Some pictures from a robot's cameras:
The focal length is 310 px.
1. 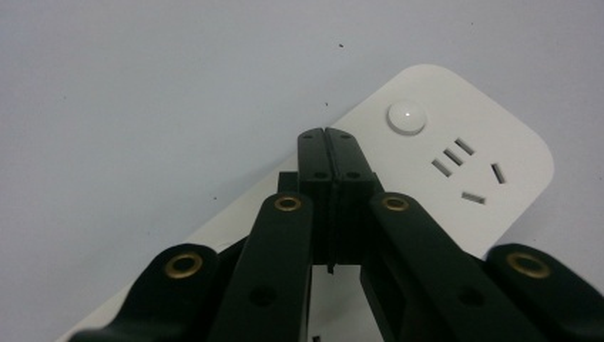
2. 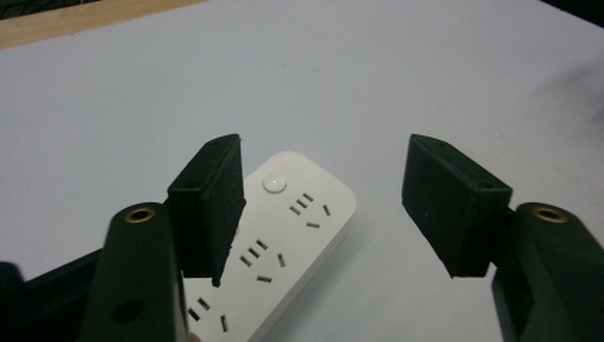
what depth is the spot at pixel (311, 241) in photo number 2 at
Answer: 17.6 centimetres.
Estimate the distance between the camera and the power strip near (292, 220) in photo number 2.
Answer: 18.3 centimetres.
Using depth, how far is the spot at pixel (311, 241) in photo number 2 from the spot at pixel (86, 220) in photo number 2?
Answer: 15.3 centimetres.
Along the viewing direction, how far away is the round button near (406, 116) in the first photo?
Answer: 11.5 centimetres.
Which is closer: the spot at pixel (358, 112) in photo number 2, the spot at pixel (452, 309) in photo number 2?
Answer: The spot at pixel (452, 309) in photo number 2.
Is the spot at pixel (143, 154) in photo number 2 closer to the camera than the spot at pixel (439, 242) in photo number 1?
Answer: No.
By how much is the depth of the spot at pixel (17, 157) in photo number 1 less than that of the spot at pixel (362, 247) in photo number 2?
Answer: 5.5 centimetres.
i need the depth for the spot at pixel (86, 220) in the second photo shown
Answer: 20.6 centimetres.
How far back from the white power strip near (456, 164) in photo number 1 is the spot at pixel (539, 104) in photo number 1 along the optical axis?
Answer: 4.6 centimetres.
